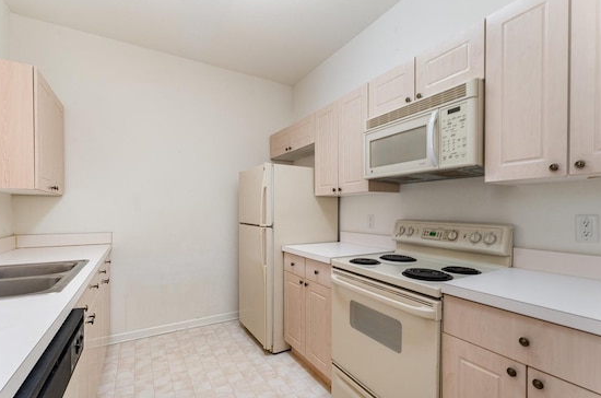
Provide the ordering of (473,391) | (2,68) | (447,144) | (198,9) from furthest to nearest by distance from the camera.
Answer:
(198,9) → (2,68) → (447,144) → (473,391)

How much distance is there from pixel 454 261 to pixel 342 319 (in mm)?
760

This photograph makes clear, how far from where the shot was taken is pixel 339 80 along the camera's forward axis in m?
2.95

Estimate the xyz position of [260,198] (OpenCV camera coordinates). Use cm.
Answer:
(-33, 0, 257)

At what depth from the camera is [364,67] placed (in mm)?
2627

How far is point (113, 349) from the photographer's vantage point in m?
2.66

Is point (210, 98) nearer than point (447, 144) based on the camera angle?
No

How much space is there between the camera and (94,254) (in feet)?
7.13

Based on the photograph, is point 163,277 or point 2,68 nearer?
point 2,68

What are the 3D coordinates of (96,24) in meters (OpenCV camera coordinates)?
(-1.70, -1.46, 2.64)

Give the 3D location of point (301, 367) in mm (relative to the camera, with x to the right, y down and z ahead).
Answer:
(10, 1336, 2304)

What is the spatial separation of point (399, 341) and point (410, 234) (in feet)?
2.66

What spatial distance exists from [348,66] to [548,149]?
2.05 m

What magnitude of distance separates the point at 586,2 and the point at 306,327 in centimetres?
229

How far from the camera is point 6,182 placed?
184cm

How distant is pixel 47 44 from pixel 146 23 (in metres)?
0.84

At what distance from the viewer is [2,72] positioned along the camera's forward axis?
1.84 metres

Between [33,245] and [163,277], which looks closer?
[33,245]

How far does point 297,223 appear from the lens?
2622mm

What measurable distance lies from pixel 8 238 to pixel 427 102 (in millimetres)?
3087

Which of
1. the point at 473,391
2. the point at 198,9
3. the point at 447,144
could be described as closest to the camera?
the point at 473,391

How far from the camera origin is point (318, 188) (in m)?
2.61

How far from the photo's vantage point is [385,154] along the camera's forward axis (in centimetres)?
188
